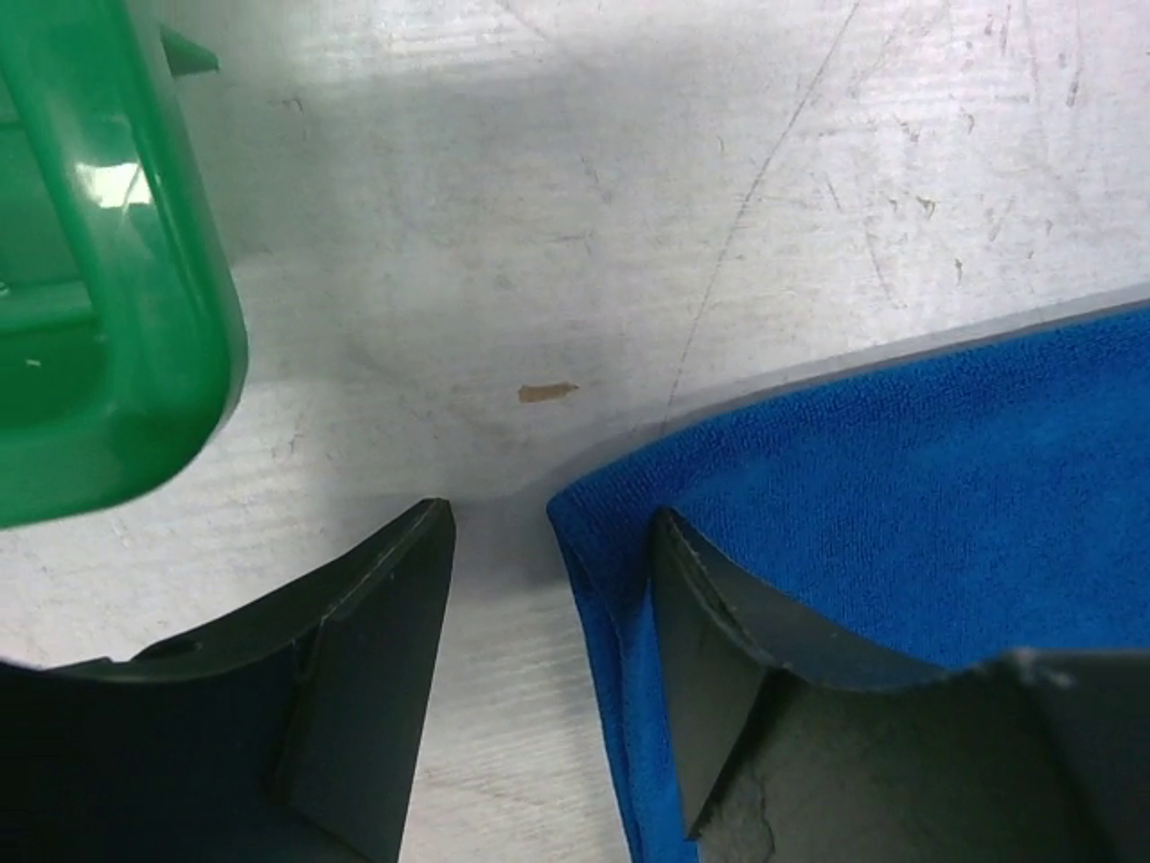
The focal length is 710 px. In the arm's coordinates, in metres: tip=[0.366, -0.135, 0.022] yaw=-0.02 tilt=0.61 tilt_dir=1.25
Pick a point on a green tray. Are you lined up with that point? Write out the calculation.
Green tray: at (121, 324)
Where the gripper would land if lowered vertically: (543, 510)
Gap right in the image ~ -0.053 m
Gap up in the image ~ 0.051 m
Image right, in the arm's axes = (cos(yaw), sin(yaw)) = (cos(-0.02), sin(-0.02)) = (1.000, -0.020)
Image up, in the arm's axes = (-sin(yaw), cos(yaw)) = (0.020, 1.000)
Move = gap right * image right + gap up * image up = -0.053 * (1.000, -0.020) + 0.051 * (0.020, 1.000) = (-0.052, 0.052) m
Goal = tip + move = (0.366, -0.135) + (-0.052, 0.052) = (0.314, -0.083) m
Distance to move = sqrt((-0.052)**2 + 0.052**2) = 0.074 m
Lined up (within 0.02 m)? 0.074 >= 0.02, so no
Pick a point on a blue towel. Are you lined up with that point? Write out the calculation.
Blue towel: at (953, 504)
Where the gripper would land if lowered vertically: (543, 510)
Gap right in the image ~ 0.102 m
Gap up in the image ~ -0.005 m
Image right, in the arm's axes = (cos(yaw), sin(yaw)) = (cos(-0.02), sin(-0.02)) = (1.000, -0.020)
Image up, in the arm's axes = (-sin(yaw), cos(yaw)) = (0.020, 1.000)
Move = gap right * image right + gap up * image up = 0.102 * (1.000, -0.020) + (-0.005) * (0.020, 1.000) = (0.102, -0.007) m
Goal = tip + move = (0.366, -0.135) + (0.102, -0.007) = (0.468, -0.142) m
Distance to move = sqrt(0.102**2 + (-0.007)**2) = 0.102 m
Lined up (within 0.02 m)? 0.102 >= 0.02, so no
